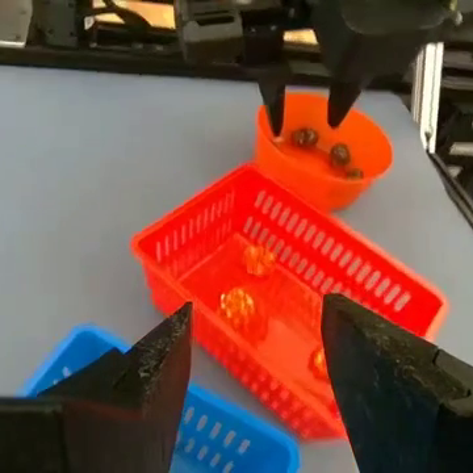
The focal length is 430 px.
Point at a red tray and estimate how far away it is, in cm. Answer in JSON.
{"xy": [245, 212], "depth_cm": 30.5}
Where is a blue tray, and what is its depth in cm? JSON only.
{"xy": [229, 442], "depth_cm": 19.3}
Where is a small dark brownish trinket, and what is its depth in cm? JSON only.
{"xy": [305, 137], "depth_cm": 40.1}
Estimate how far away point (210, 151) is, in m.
0.378
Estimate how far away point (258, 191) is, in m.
0.293
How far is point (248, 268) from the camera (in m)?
0.299
